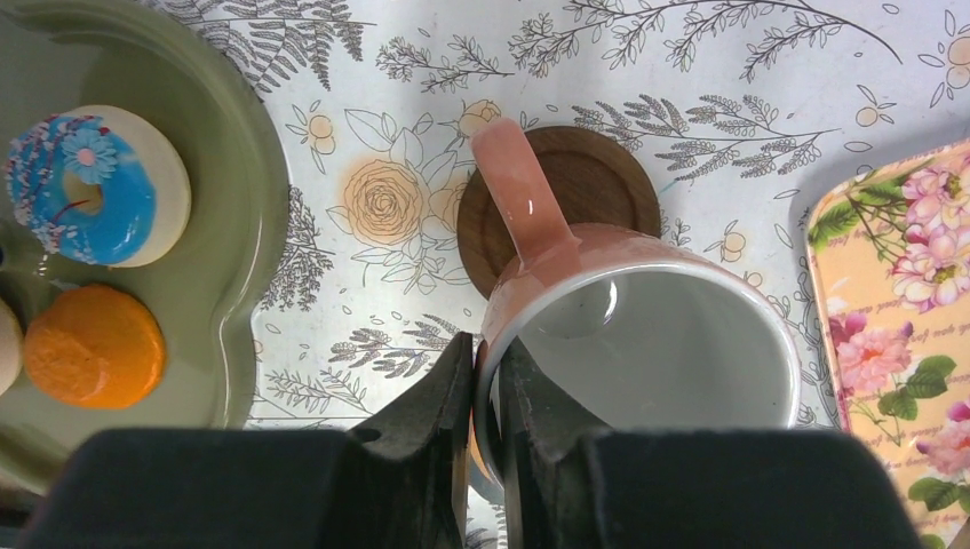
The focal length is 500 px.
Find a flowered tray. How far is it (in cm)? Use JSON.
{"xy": [890, 222], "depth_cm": 21.2}
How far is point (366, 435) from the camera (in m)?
0.074
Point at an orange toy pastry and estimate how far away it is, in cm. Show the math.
Location: (92, 343)
Edges: (81, 405), (110, 289)
Apparent span = sqrt((110 - 81)^2 + (405 - 289)^2) = 120 px
Physical span ≈ 5.6 cm
Depth = focal length * physical span / apparent span = 500 * 5.6 / 120 = 23.3 cm
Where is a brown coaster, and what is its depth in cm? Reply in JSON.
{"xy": [597, 177], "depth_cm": 21.5}
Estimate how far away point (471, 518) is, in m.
0.262
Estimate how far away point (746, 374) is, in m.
0.144
